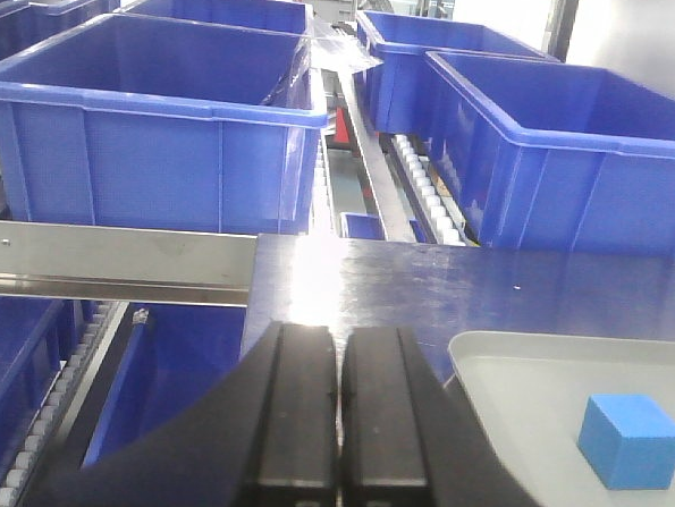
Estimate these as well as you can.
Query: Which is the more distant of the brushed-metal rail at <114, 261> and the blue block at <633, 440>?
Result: The brushed-metal rail
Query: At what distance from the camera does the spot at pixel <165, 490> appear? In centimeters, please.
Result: 6.2 cm
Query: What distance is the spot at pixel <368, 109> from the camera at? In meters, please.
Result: 1.062 m
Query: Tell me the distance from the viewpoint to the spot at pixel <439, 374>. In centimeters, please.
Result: 40.6 cm
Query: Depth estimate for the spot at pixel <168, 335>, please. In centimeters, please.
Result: 124.8 cm
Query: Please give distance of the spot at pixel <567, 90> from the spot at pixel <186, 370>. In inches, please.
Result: 38.8 in
